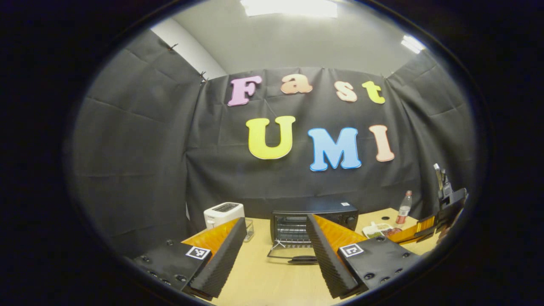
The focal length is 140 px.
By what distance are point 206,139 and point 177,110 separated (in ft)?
1.29

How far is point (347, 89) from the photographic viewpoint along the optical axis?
0.92m

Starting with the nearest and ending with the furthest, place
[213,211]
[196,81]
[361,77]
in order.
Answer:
[213,211] < [361,77] < [196,81]

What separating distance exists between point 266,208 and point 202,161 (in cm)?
60.3

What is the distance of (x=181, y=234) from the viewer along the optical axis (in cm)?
66.3

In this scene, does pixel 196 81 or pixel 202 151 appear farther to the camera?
pixel 196 81

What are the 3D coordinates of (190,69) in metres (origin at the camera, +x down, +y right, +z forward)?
(-1.059, -0.892, 0.989)

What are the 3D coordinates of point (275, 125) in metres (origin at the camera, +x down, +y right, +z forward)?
(-0.245, 0.023, 0.960)

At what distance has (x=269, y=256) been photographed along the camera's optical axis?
0.41 metres

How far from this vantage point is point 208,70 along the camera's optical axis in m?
1.72

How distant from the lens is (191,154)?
0.92 metres

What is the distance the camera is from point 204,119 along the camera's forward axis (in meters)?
1.01

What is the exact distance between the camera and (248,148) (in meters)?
0.93

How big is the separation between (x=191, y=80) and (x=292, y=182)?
4.792 feet

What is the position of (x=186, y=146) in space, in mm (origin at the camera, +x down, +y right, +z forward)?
(-82, -682, 928)

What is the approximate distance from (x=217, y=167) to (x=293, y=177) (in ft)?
1.77

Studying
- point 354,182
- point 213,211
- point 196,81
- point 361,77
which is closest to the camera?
point 213,211

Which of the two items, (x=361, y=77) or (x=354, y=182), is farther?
(x=361, y=77)

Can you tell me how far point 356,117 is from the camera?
34.38 inches

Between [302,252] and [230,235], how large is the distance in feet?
1.72

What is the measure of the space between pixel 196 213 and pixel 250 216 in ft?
1.41

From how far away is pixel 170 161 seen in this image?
29.84 inches

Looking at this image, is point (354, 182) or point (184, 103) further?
point (184, 103)
